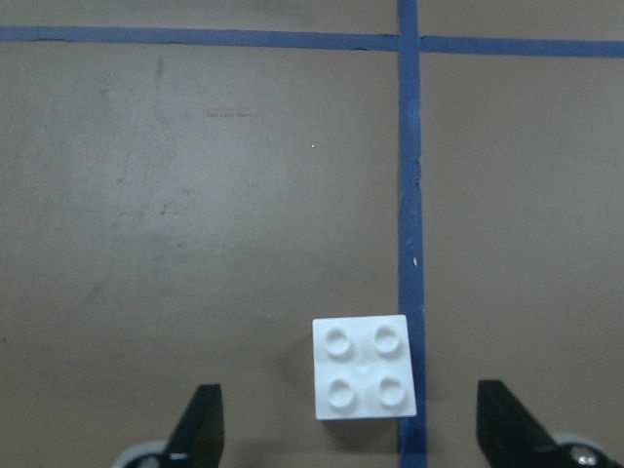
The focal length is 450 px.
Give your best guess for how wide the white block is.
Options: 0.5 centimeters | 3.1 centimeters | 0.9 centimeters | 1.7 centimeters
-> 3.1 centimeters
